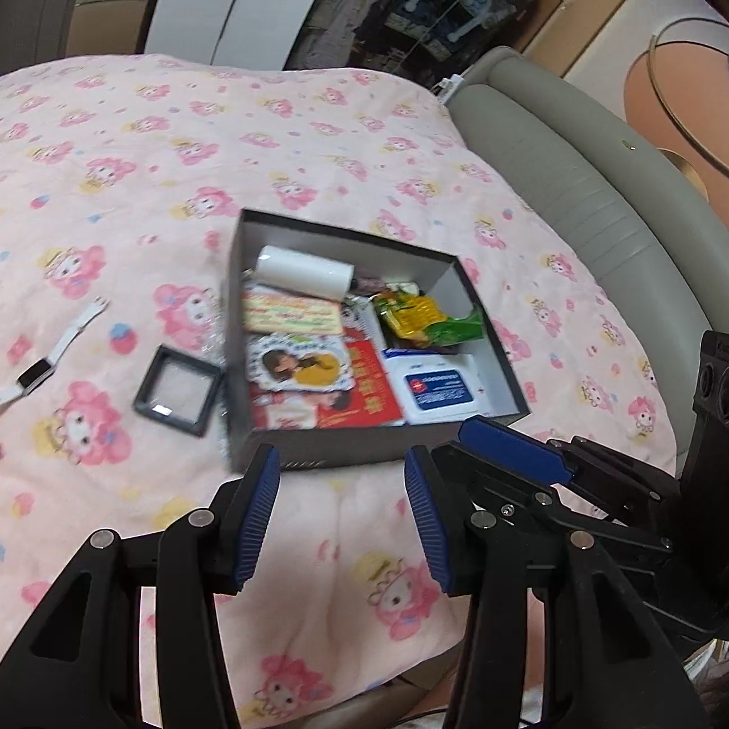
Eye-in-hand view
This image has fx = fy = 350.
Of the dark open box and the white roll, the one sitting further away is the white roll.
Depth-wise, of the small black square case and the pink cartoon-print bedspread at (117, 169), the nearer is the small black square case.
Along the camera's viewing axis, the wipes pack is 14 in out.
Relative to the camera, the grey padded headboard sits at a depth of 26 in.
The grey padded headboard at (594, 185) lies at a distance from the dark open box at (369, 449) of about 38 in.
